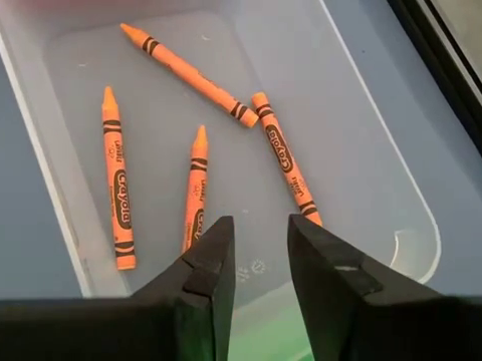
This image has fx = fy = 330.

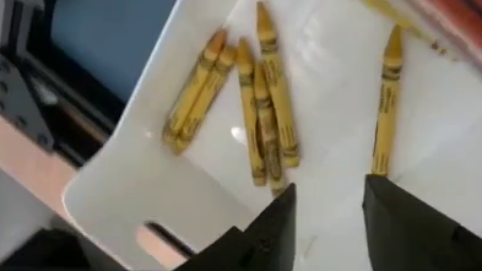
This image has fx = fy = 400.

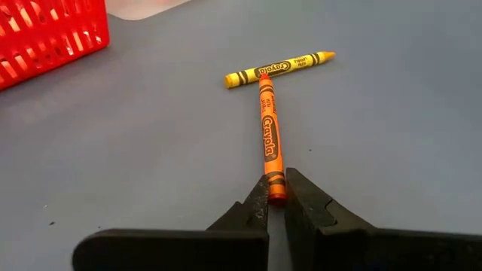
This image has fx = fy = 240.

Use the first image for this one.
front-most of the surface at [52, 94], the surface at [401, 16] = surface at [52, 94]
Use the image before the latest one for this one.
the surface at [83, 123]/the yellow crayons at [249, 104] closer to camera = yellow crayons at [249, 104]
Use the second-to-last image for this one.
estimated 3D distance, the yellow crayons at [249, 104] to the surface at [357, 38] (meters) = 0.068
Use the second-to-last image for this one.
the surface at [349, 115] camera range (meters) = 0.202
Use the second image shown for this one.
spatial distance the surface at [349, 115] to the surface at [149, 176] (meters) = 0.127
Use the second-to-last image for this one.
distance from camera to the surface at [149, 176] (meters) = 0.251
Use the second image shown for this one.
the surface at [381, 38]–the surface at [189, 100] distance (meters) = 0.112
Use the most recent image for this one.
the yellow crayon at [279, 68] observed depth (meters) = 0.169
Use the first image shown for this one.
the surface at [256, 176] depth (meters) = 0.184
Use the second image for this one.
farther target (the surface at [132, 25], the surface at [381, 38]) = surface at [132, 25]
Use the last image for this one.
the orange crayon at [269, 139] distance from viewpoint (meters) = 0.120
